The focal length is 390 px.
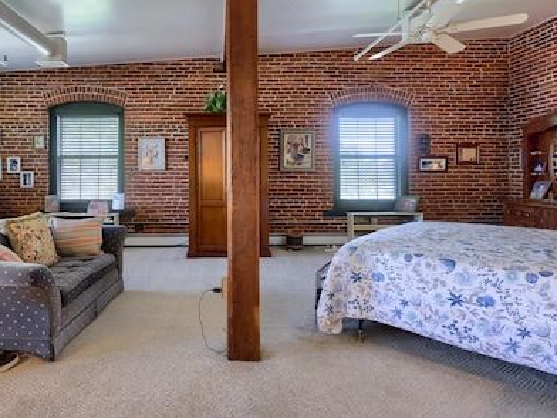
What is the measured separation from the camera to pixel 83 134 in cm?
600

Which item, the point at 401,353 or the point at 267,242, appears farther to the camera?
the point at 267,242

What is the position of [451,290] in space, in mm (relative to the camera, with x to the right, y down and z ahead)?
(1006, 477, 2575)

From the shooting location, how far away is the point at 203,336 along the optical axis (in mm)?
2892

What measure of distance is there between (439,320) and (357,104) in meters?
4.49

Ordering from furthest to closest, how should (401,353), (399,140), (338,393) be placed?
(399,140)
(401,353)
(338,393)

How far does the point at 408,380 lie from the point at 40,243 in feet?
9.39

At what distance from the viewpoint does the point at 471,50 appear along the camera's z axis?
21.2ft

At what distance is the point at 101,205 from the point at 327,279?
4141 mm

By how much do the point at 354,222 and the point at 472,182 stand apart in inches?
78.2

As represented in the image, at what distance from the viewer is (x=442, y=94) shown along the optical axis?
21.3ft

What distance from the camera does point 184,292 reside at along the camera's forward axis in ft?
12.8

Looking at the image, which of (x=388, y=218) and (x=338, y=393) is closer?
(x=338, y=393)

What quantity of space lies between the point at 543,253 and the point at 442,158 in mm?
4149

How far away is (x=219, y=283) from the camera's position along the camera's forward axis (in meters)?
4.27

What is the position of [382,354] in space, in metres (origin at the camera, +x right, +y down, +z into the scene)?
(0.66, 0.94, 2.78)

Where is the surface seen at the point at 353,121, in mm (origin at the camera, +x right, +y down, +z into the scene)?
(1152, -1429, 6482)

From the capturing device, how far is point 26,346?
236 cm

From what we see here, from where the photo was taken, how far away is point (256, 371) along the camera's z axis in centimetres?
244

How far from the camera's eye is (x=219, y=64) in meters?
5.93

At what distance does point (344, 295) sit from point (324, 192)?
360 centimetres

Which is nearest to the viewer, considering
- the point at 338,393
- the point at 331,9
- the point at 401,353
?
the point at 338,393

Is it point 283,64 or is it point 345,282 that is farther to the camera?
point 283,64
